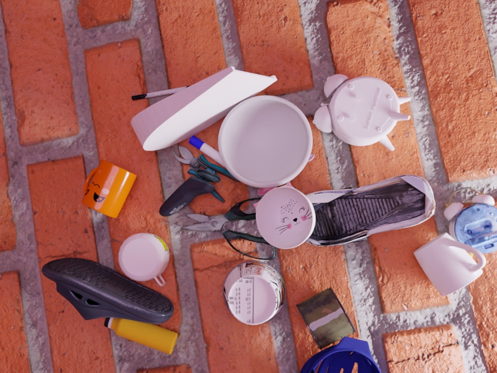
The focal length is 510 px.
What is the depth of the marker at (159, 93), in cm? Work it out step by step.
Edge pixels: (131, 97), (186, 88)
Physical span across the line of sight ≈ 11.6 cm
Apparent span = √((186 − 131)² + (97 − 88)²) = 56 px
Depth = focal length × physical span / apparent span = 510 × 11.6 / 56 = 105.6 cm
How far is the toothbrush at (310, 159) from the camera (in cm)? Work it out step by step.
Edge pixels: (257, 194), (314, 156)
Physical span across the line of sight ≈ 13.5 cm
Apparent span = √((314 − 257)² + (194 − 156)²) = 69 px
Depth = focal length × physical span / apparent span = 510 × 13.5 / 69 = 99.8 cm
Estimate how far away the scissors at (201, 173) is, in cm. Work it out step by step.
Edge pixels: (174, 157), (223, 198)
Physical span across the line of sight ≈ 12.9 cm
Apparent span = √((223 − 174)² + (198 − 157)²) = 64 px
Depth = focal length × physical span / apparent span = 510 × 12.9 / 64 = 102.8 cm
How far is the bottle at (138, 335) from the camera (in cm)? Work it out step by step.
Edge pixels: (105, 319), (175, 344)
Physical span across the line of sight ≈ 14.8 cm
Apparent span = √((175 − 105)² + (344 − 319)²) = 74 px
Depth = focal length × physical span / apparent span = 510 × 14.8 / 74 = 102.0 cm
